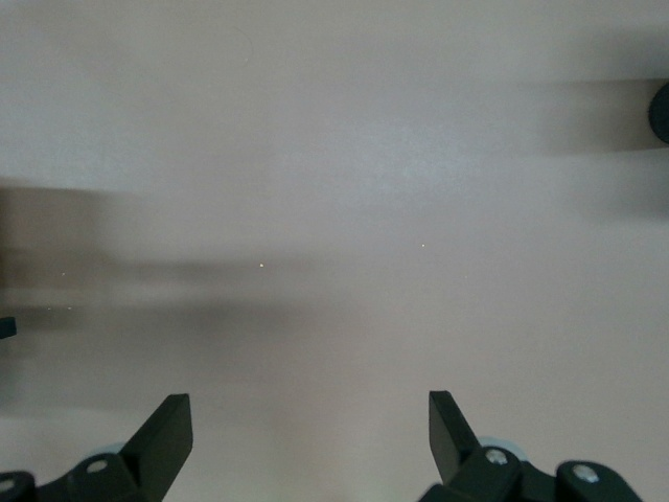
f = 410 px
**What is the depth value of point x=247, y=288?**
Depth: 62.6 centimetres.

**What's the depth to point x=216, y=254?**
Its depth is about 62.0 centimetres.

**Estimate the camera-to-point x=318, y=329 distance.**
63.2 centimetres.

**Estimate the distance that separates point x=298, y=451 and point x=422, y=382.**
Just about 23.4 centimetres.

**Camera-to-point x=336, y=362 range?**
It's 63.8 centimetres away.

